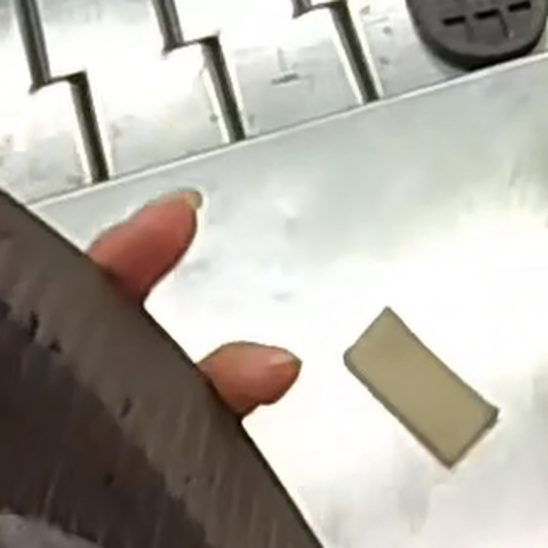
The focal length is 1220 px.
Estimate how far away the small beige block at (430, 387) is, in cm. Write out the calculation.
Edge pixels: (361, 333), (478, 443)
Physical span ~ 6.0 cm
Span in pixels = sqrt((478 - 361)**2 + (443 - 333)**2) = 161 px
Depth = focal length * physical span / span in pixels = 1220 * 6.0 / 161 = 45.5 cm
